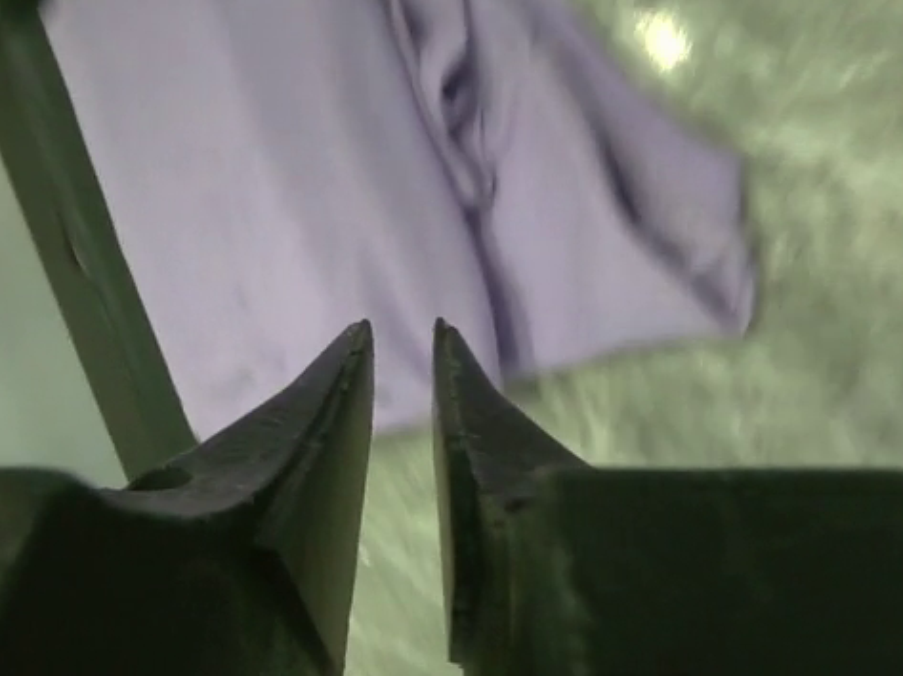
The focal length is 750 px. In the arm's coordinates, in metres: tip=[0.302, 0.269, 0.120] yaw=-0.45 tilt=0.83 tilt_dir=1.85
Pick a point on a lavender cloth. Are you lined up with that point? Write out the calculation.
Lavender cloth: at (350, 113)
Where the gripper would land if lowered straight down: (620, 227)
Offset right in the image ≈ -0.114 m
Offset up in the image ≈ 0.027 m
Image right, in the arm's axes = (cos(yaw), sin(yaw)) = (cos(-0.45), sin(-0.45)) = (0.900, -0.435)
Image up, in the arm's axes = (-sin(yaw), cos(yaw)) = (0.435, 0.900)
Move = offset right × image right + offset up × image up = -0.114 × (0.900, -0.435) + 0.027 × (0.435, 0.900) = (-0.091, 0.074) m
Target = tip + move = (0.302, 0.269) + (-0.091, 0.074) = (0.211, 0.343) m
Length of the move = √((-0.091)² + 0.074²) = 0.117 m
Lined up (within 0.02 m)? 0.117 ≥ 0.02, so no
